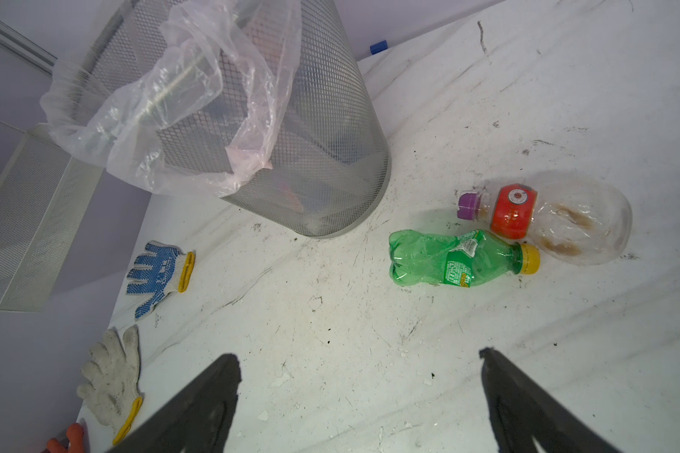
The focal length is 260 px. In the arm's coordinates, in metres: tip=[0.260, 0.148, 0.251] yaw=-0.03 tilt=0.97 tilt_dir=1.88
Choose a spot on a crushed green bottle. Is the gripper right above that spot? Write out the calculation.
Crushed green bottle: pixel (450, 259)
Where the gripper would land: (447, 348)
Offset right in the picture ≈ 0.023 m
Offset up in the picture ≈ 0.082 m
Picture right, in the arm's axes = (cos(yaw), sin(yaw)) = (cos(-0.03), sin(-0.03)) = (1.000, -0.030)
Picture up, in the arm's axes = (-sin(yaw), cos(yaw)) = (0.030, 1.000)
Move = offset right × picture right + offset up × picture up = 0.023 × (1.000, -0.030) + 0.082 × (0.030, 1.000) = (0.025, 0.081) m
Goal = tip + move = (0.260, 0.148) + (0.025, 0.081) = (0.285, 0.229) m
Distance to move = √(0.025² + 0.081²) = 0.085 m
Lined up (within 0.02 m)? 0.085 ≥ 0.02, so no
